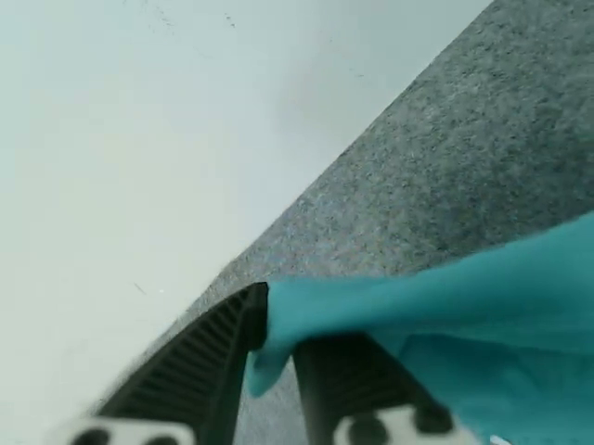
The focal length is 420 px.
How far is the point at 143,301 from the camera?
0.305 m

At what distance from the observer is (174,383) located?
0.294 feet

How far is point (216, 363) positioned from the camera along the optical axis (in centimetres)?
9.7

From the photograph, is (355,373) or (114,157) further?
(114,157)

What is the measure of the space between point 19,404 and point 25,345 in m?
0.058

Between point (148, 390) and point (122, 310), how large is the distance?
0.243 meters

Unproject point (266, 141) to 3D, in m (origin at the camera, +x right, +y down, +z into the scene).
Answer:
(-0.014, -0.049, 0.263)

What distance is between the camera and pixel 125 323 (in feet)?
1.025

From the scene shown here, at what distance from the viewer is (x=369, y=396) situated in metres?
0.088

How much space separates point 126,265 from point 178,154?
90 mm

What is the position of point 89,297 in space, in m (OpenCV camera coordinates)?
(-0.146, 0.057, 0.310)

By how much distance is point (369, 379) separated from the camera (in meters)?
0.094

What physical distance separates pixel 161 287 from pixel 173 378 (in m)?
0.219

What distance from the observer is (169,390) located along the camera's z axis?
0.087 meters

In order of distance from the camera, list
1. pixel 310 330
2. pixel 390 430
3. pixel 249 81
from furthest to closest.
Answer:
pixel 249 81
pixel 310 330
pixel 390 430

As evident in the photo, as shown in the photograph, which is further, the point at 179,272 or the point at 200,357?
the point at 179,272

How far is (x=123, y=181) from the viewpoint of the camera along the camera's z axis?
28.3 cm

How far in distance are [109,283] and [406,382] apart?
10.43 inches

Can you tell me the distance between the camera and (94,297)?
0.310 meters

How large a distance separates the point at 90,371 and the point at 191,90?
8.99 inches

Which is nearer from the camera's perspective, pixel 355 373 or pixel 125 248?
pixel 355 373

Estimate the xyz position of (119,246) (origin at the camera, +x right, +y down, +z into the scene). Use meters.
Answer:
(-0.119, 0.019, 0.296)

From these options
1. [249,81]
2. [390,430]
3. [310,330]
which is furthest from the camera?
[249,81]
